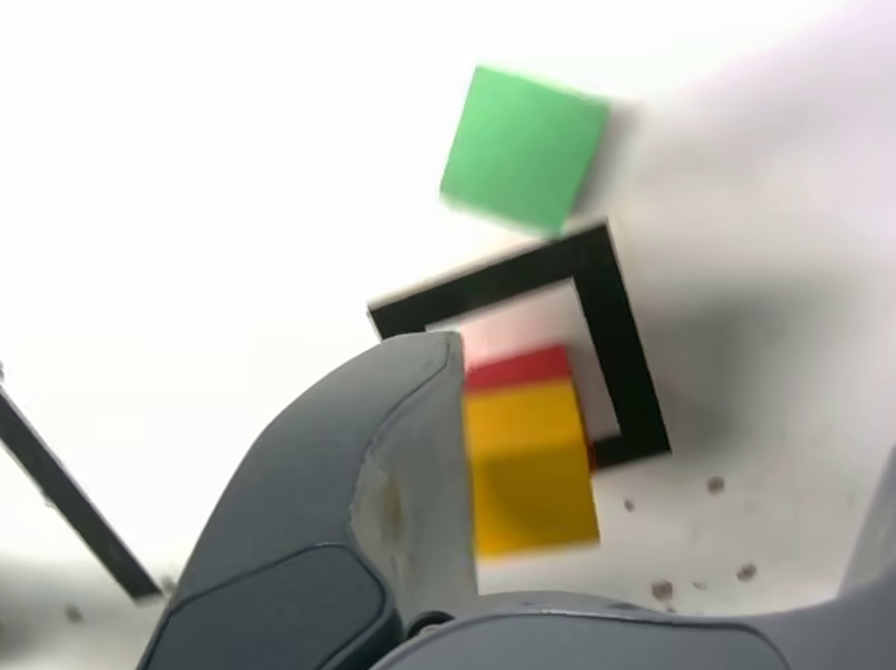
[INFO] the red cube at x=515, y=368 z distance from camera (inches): 9.8
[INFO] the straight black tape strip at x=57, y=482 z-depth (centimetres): 30.9
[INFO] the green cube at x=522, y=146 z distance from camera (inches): 7.4
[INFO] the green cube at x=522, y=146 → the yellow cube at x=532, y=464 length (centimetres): 9.4
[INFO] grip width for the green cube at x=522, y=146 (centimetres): 4.1
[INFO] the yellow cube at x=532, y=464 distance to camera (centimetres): 19.9
